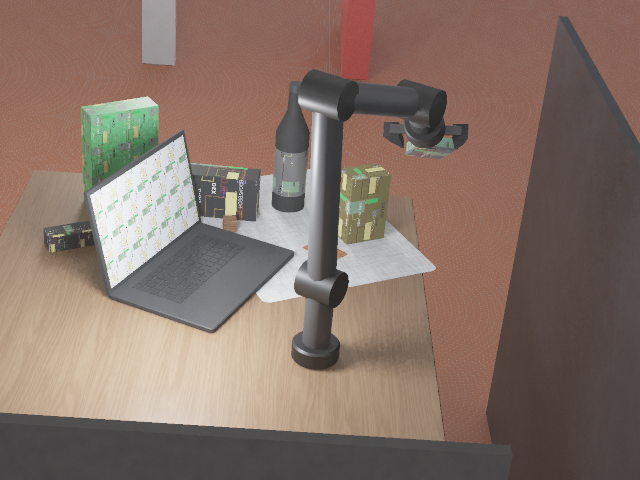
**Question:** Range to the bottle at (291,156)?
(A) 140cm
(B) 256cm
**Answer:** B

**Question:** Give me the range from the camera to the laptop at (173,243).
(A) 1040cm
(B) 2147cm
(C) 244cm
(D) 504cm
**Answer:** C

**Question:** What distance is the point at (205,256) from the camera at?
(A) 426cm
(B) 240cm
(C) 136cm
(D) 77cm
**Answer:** B

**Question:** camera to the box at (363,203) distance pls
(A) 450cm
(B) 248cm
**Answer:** B

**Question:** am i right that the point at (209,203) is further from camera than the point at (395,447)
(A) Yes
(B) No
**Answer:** A

